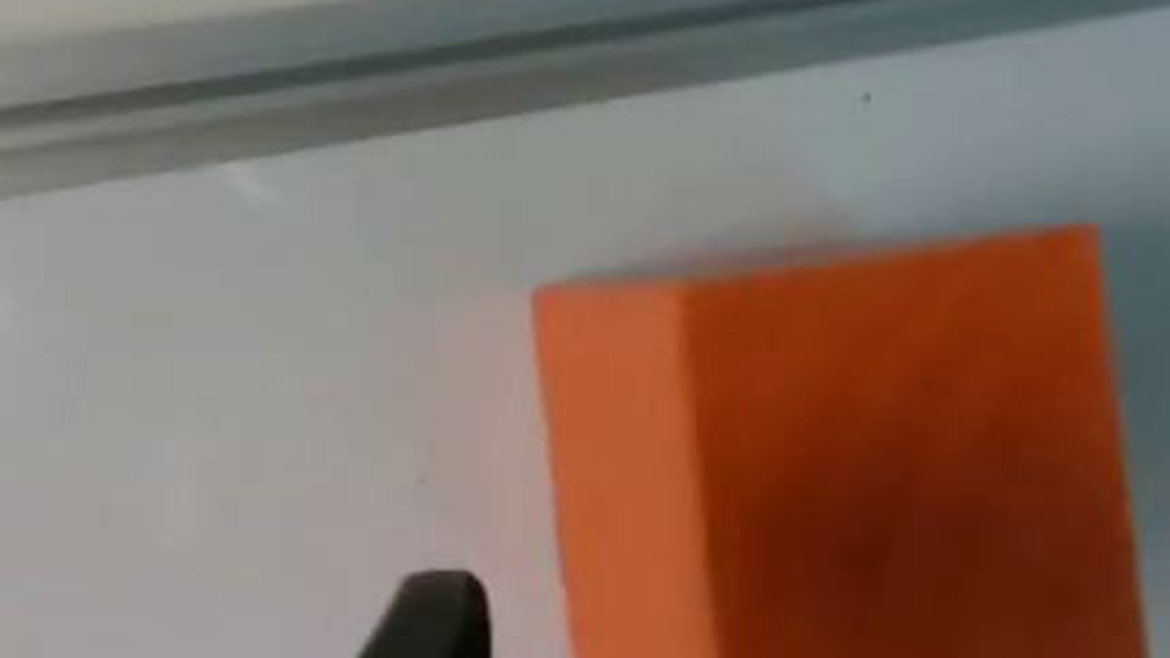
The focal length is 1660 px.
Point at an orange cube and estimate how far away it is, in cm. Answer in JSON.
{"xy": [842, 490], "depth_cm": 17.1}
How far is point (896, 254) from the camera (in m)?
0.18
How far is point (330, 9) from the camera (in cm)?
21.3
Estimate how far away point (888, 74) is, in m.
0.24
